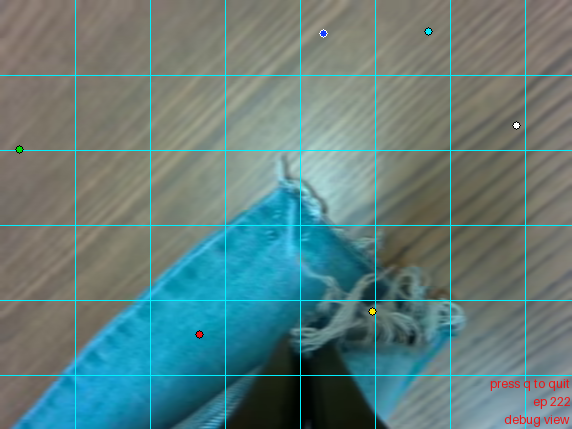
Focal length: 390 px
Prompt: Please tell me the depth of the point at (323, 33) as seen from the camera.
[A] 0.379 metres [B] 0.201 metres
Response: [B] 0.201 metres

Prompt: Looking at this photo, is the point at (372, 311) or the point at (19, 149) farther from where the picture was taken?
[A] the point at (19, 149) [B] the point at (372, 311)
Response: [A] the point at (19, 149)

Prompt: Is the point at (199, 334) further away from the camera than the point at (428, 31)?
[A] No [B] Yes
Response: [B] Yes

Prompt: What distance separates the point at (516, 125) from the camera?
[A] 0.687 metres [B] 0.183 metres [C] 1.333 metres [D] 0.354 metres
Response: [B] 0.183 metres

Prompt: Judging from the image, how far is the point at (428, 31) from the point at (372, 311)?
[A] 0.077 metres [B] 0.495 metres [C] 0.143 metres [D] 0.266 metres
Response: [C] 0.143 metres

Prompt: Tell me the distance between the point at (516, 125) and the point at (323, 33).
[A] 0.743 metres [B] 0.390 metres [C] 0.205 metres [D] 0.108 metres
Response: [D] 0.108 metres

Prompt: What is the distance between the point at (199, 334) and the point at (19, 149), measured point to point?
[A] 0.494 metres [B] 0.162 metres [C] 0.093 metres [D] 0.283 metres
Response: [B] 0.162 metres

